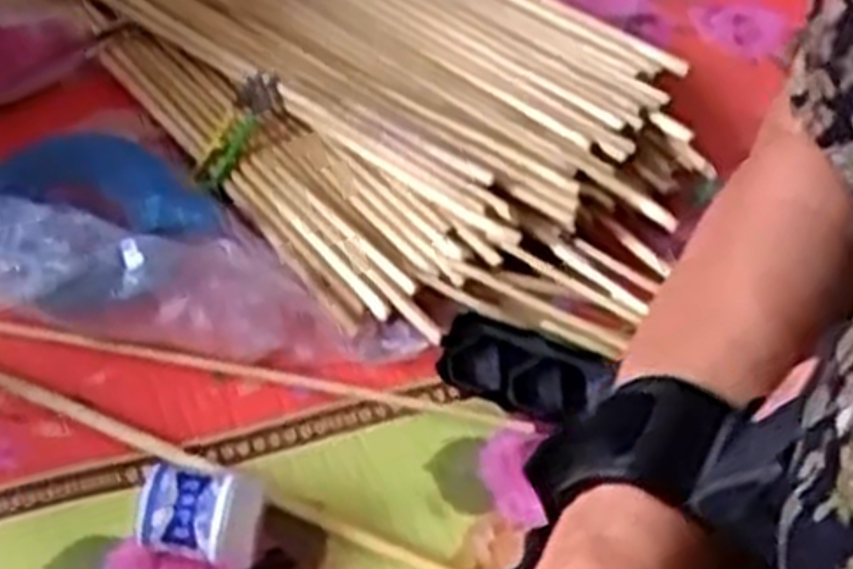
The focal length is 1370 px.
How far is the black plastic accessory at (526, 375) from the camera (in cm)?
87.6
